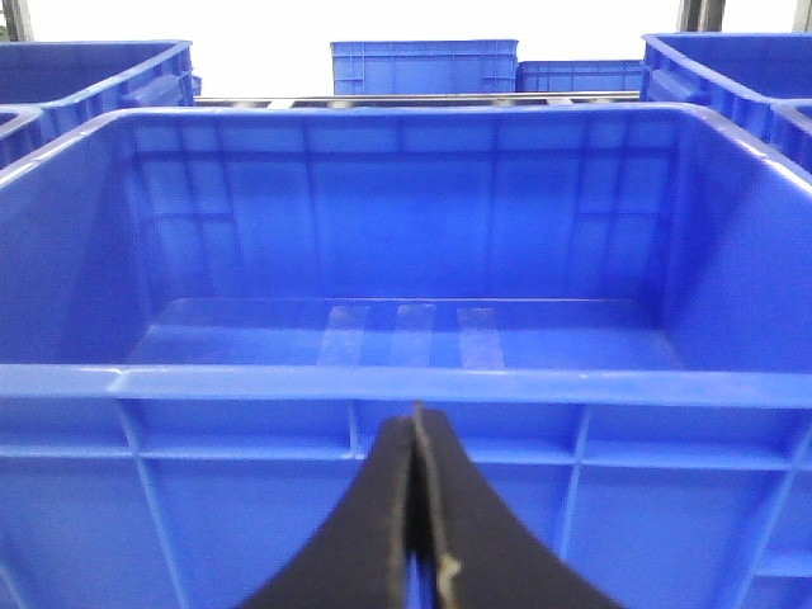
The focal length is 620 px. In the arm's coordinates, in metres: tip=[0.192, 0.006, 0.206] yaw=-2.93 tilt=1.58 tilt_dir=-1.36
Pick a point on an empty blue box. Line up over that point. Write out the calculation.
Empty blue box: pixel (255, 382)
Where the gripper would land: (422, 564)
Offset right in the picture ≈ -0.048 m
Offset up in the picture ≈ 0.064 m
Picture right, in the arm's axes = (cos(yaw), sin(yaw)) = (cos(-2.93), sin(-2.93)) = (-0.978, -0.210)
Picture up, in the arm's axes = (-sin(yaw), cos(yaw)) = (0.210, -0.978)
Move = offset right × picture right + offset up × picture up = -0.048 × (-0.978, -0.210) + 0.064 × (0.210, -0.978) = (0.060, -0.053) m
Target = tip + move = (0.192, 0.006) + (0.060, -0.053) = (0.252, -0.047) m
Distance to move = √(0.060² + (-0.053)²) = 0.080 m
Lined up before moving (within 0.02 m)? 0.080 ≥ 0.02, so no
